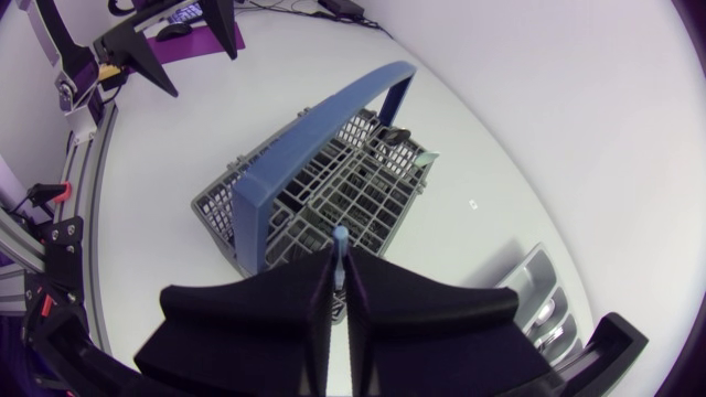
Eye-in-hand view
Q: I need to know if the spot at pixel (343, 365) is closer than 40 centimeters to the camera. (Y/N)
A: Y.
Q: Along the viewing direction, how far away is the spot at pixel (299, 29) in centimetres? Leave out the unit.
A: 70
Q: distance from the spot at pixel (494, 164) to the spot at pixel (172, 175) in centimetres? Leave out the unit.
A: 65
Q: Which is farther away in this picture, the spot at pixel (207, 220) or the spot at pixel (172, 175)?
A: spot at pixel (172, 175)
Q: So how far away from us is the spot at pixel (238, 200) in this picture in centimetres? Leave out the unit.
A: 11
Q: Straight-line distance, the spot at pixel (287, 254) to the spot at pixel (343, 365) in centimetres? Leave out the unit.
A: 16
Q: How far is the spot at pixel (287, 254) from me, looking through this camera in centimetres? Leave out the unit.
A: 18
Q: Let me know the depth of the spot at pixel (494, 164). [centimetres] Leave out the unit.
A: 52
